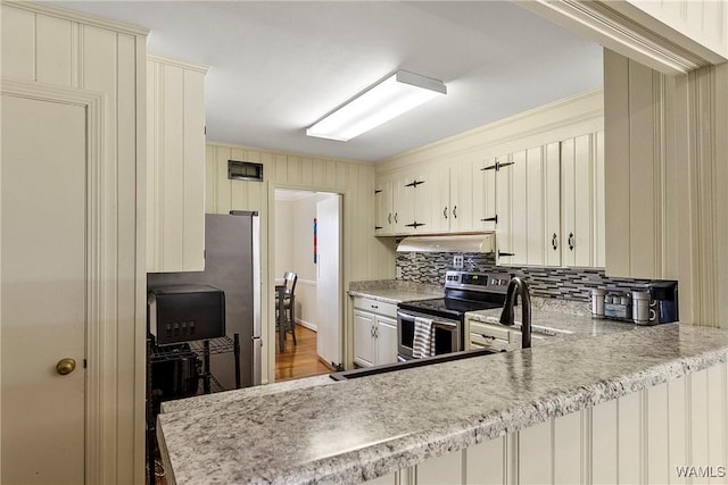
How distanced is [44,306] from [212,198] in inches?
92.4

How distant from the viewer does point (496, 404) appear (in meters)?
0.61

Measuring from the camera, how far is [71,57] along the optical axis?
1.59m

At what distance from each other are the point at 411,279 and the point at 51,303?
3.60m

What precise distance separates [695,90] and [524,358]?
3.47ft

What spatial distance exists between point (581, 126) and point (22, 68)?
299 cm

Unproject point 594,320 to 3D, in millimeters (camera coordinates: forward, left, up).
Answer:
(2625, -1572, -536)

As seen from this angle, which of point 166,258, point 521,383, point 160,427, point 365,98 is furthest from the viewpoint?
point 365,98

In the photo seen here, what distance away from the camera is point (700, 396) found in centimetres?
106

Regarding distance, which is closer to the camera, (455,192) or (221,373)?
(221,373)

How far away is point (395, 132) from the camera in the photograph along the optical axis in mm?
3381

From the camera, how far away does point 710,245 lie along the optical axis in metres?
1.17

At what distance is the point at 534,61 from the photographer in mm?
2066

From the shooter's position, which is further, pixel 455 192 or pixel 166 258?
pixel 455 192

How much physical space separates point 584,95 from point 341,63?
1.62 m

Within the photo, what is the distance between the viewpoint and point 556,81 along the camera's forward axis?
2.32 m

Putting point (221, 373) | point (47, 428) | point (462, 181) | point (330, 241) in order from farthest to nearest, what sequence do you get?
point (330, 241), point (462, 181), point (221, 373), point (47, 428)

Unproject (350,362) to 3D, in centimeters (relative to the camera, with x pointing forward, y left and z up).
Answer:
(452, 15, -142)

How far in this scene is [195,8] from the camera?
160 cm

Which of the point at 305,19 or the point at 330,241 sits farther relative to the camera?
the point at 330,241

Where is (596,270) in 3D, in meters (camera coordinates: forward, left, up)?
(2.75, -1.66, -0.20)

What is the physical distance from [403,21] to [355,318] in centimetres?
334

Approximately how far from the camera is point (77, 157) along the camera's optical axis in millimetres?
1585
